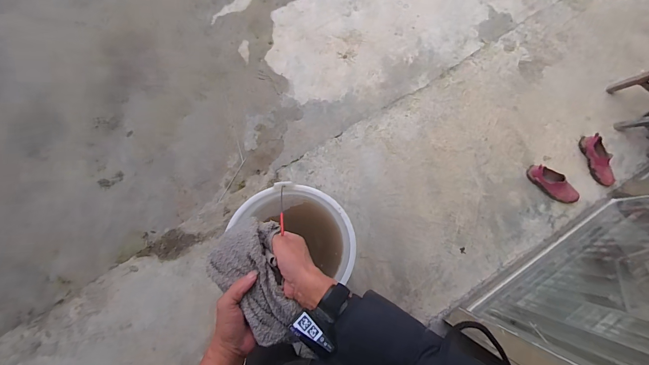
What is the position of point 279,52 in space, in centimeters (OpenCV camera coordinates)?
(-23.2, -67.6, 165.6)

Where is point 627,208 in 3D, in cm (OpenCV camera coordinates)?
(126.5, 10.9, 131.7)

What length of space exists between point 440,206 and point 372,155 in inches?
14.67

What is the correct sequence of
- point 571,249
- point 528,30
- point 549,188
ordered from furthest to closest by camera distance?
point 528,30 → point 549,188 → point 571,249

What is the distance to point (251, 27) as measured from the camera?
1682 mm

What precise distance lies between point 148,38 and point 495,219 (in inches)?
73.29

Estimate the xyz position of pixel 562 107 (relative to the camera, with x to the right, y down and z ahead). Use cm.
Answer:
(112.8, -35.4, 149.2)

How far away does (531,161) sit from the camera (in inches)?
56.66

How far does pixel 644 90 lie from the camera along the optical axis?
55.49 inches

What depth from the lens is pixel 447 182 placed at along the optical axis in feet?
4.671

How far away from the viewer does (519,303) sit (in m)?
1.137

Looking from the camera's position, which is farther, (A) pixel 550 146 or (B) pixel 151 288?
(A) pixel 550 146

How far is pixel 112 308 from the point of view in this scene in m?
1.285

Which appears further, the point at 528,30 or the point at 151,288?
the point at 528,30

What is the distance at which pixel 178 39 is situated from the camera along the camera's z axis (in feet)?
5.289

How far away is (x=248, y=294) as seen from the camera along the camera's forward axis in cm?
49.5

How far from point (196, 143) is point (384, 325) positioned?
53.33 inches

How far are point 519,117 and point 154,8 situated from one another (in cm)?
186.9

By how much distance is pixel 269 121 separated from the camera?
1.587 metres

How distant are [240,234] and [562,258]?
1.264 m

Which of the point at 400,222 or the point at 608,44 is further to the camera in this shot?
the point at 608,44

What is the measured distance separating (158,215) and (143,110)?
513 millimetres

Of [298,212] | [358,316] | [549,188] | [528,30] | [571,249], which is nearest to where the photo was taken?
[358,316]
